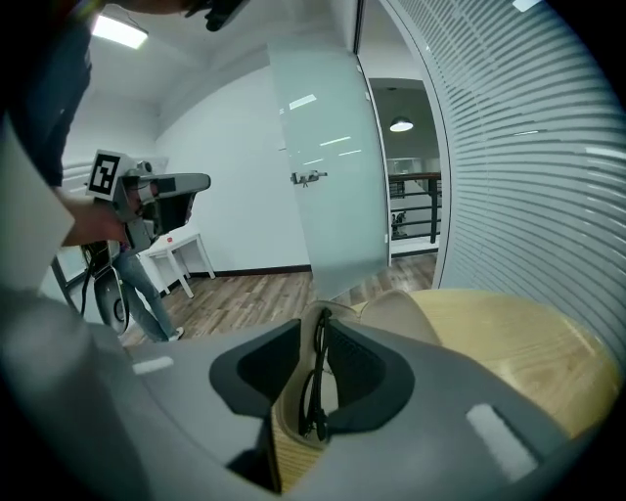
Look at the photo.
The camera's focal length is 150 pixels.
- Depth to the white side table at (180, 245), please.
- 151.4 centimetres
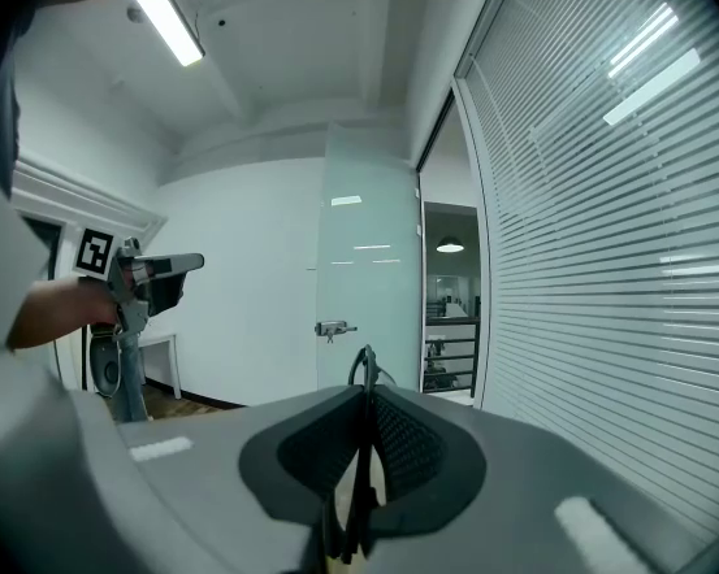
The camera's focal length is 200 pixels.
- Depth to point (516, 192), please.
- 48.4 centimetres
